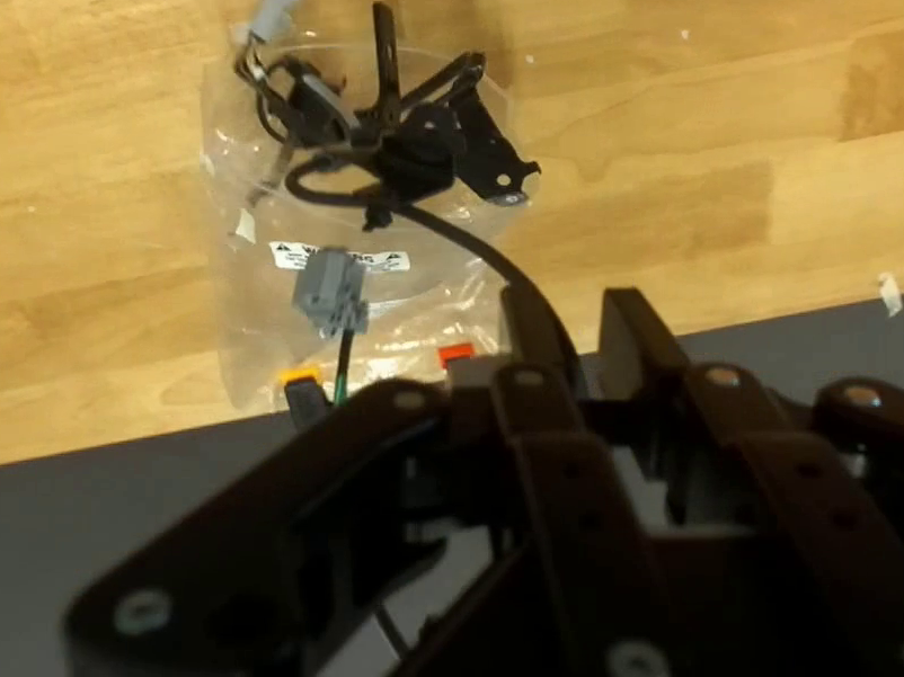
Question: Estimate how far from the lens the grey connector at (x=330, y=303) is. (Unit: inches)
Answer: roughly 24.2 inches

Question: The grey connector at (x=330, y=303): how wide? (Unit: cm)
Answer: roughly 5.0 centimetres

